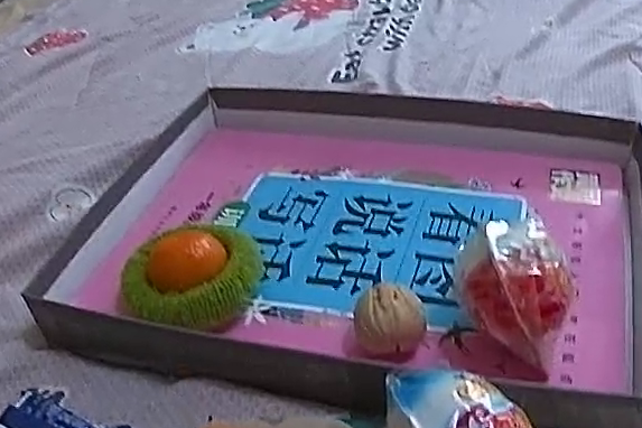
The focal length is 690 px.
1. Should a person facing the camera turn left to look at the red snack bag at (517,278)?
Yes
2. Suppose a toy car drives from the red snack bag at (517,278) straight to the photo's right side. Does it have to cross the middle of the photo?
No
